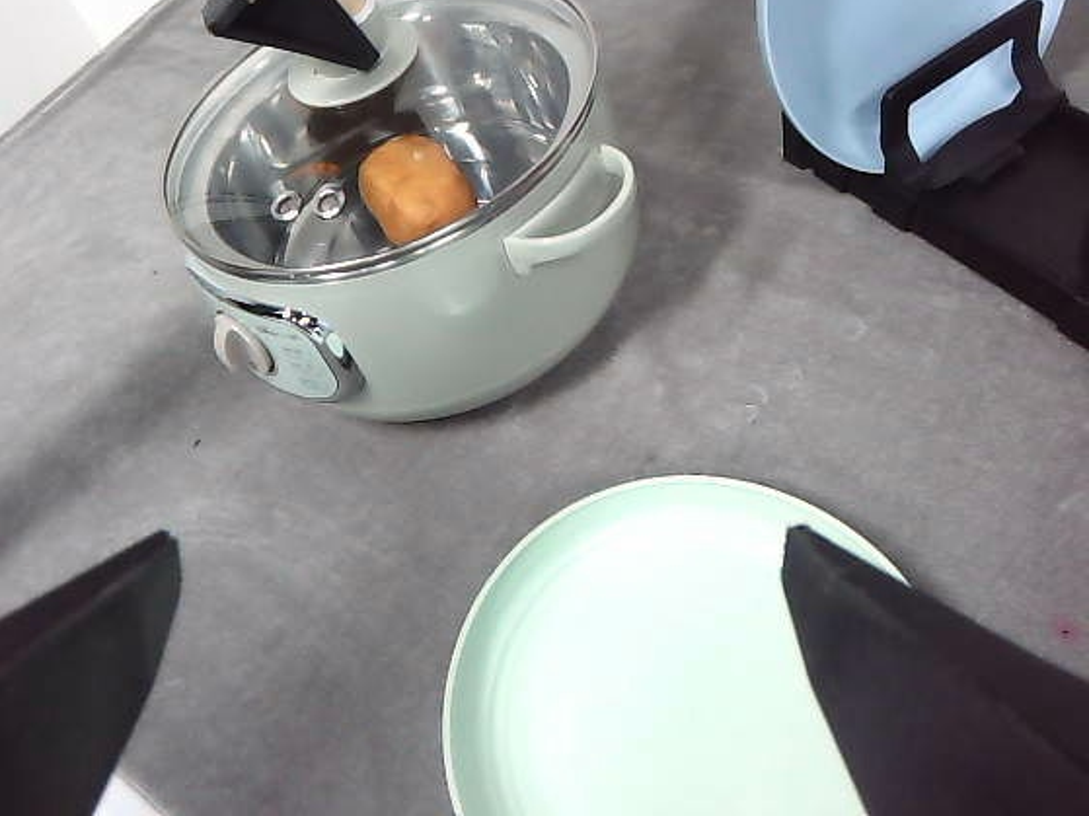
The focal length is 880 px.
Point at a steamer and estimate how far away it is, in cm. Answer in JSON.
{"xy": [468, 328], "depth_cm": 42.1}
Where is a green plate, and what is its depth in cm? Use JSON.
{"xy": [661, 659], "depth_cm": 37.8}
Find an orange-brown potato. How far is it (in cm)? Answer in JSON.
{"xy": [415, 185], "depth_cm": 48.1}
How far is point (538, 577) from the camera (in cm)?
40.7
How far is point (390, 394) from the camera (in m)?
0.451
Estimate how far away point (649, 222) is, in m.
0.550
